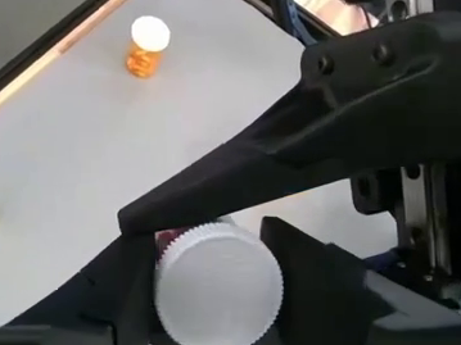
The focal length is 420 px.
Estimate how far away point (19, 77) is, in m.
0.49
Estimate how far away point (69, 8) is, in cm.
153.6
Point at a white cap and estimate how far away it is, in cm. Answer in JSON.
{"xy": [188, 307], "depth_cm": 8.4}
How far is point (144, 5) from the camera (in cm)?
58.4
